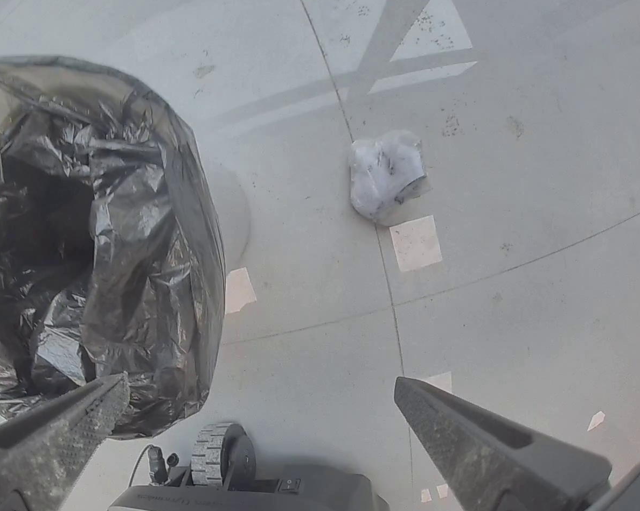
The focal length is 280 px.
Question: Distance from camera to the spot at pixel (473, 346) minus distance to the spot at pixel (322, 105): what is it, in m? Use a full sentence.
Answer: In this image, the spot at pixel (473, 346) is behind the spot at pixel (322, 105) by roughly 0.094 meters.

Question: how far away is the spot at pixel (261, 355) from the camera in this shot
Measure in m. Use a full sentence.
Answer: The z-distance from the camera to the spot at pixel (261, 355) is 0.427 meters.

Question: Camera-wise, the spot at pixel (488, 369) or the spot at pixel (315, 140), which is closer? Use a full sentence.
Answer: Of the spot at pixel (488, 369) and the spot at pixel (315, 140), the lower depth value goes to the spot at pixel (315, 140).

Question: Say the depth of the spot at pixel (346, 137). Measure in m. Use a full sentence.
Answer: The spot at pixel (346, 137) is at a depth of 0.356 meters.

Question: is the spot at pixel (381, 299) closer than 0.2 meters to the camera
(yes/no)
Answer: No

